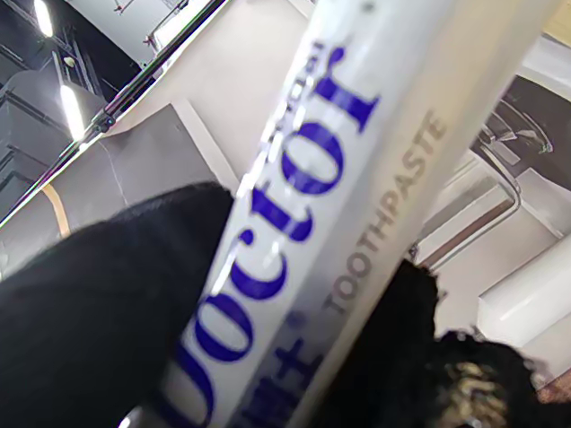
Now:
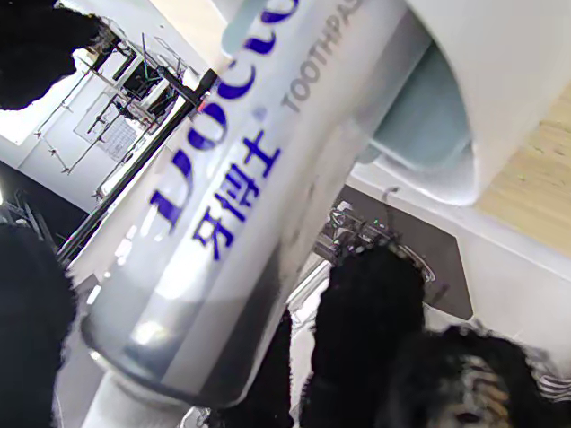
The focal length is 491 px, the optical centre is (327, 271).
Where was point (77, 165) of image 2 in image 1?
[130, 5]
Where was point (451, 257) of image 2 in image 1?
out of view
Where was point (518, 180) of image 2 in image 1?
out of view
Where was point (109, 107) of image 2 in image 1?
out of view
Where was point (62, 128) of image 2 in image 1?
out of view
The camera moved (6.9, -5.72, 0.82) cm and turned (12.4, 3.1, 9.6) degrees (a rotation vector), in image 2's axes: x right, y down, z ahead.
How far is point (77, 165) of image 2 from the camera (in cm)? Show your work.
In image 1: (130, 5)
Lens distortion: small
Corrected for the turn = (130, 5) rotated by (-12.4, -3.1, -9.6) degrees = (85, 160)
Parallax in x = 85 - 77 = 8 px, too small to triangulate
Depth by eye: about 463.8 cm
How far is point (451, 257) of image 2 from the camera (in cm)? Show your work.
In image 1: out of view, so can't triangulate
Depth by eye: about 56.4 cm
